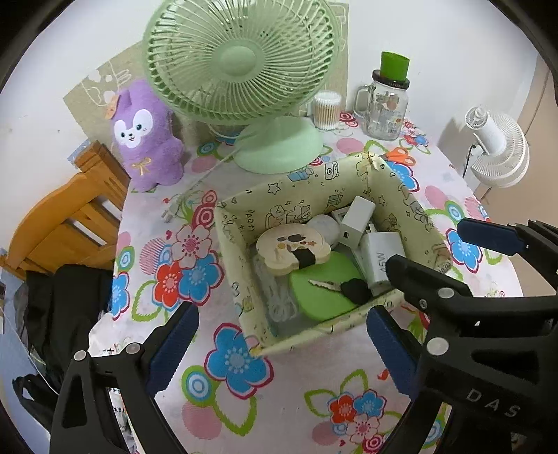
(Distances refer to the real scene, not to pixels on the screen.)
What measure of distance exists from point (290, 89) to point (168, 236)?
27.8cm

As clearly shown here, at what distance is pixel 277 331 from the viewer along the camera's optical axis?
21.9 cm

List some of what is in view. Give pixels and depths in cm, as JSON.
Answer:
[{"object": "black-headed key", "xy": [335, 286], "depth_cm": 21.1}, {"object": "pale yellow fabric box", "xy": [237, 258], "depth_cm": 18.9}]

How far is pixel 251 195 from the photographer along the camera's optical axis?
0.688 ft

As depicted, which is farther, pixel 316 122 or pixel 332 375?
pixel 316 122

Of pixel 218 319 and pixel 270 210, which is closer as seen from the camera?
pixel 270 210

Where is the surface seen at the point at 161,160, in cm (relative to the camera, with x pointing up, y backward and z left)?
(14.9, -32.1, 21.5)

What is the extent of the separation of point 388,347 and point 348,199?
216mm

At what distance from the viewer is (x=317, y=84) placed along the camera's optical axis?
0.20 metres

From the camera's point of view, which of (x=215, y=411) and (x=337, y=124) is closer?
(x=215, y=411)

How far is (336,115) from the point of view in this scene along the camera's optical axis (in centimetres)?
36.6

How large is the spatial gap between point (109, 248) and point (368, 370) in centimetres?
77.9

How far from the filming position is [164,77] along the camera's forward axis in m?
0.15

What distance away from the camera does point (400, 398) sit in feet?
0.58

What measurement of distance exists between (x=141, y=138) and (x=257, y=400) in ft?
1.41

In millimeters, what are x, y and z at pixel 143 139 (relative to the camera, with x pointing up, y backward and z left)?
(180, -282, 237)

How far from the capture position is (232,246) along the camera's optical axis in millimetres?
191

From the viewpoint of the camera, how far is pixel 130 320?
256mm
